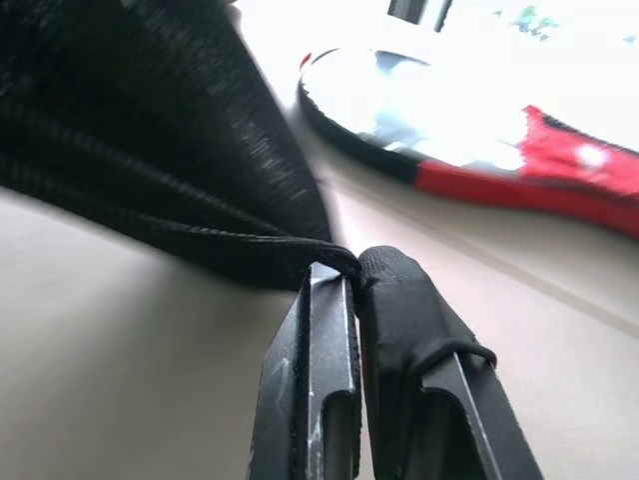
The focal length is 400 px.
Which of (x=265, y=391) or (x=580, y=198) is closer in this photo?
(x=265, y=391)

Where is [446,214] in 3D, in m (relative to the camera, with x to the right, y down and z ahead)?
(0.070, -0.015, 0.212)

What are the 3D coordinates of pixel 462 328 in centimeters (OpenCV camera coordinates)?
(2.4, 1.4, 6.5)

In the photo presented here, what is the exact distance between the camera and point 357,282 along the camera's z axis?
0.253 feet

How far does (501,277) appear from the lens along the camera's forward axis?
182 mm

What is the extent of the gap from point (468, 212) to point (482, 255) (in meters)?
0.035

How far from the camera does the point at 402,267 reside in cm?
7.6

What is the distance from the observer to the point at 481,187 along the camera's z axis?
212 millimetres

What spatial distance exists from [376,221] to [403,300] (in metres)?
0.129

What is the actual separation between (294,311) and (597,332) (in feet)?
0.526

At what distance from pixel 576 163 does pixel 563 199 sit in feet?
0.114

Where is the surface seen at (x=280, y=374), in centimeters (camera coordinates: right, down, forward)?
(-0.6, 2.0, 6.1)

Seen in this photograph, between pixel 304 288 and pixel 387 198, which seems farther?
pixel 387 198

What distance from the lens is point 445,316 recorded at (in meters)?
0.064

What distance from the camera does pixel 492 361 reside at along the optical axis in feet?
0.204

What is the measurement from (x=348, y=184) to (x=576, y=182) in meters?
0.128

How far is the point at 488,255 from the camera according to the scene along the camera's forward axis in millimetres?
193

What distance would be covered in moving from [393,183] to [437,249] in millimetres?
52

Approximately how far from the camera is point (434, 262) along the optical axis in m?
0.180

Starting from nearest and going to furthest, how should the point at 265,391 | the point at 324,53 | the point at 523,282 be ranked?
the point at 265,391
the point at 523,282
the point at 324,53

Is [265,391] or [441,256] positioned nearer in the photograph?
[265,391]

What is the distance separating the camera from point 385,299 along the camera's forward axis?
0.067 metres

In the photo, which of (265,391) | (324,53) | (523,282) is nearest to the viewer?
(265,391)
